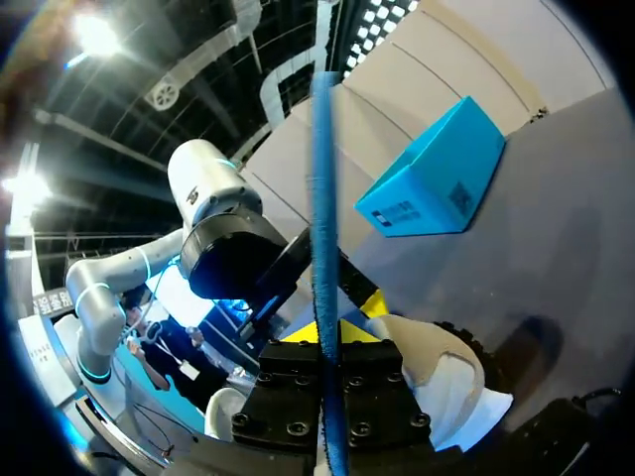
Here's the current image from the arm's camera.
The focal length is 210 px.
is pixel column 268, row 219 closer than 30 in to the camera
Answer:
Nope.
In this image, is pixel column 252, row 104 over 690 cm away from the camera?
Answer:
Nope.
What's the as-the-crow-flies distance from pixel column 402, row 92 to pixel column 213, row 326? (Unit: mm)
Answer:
2968 mm.
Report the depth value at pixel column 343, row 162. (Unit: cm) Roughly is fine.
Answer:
171 cm.
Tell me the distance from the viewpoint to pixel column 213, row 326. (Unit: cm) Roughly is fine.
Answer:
154 cm.
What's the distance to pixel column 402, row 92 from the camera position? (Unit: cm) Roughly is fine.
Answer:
171 cm.
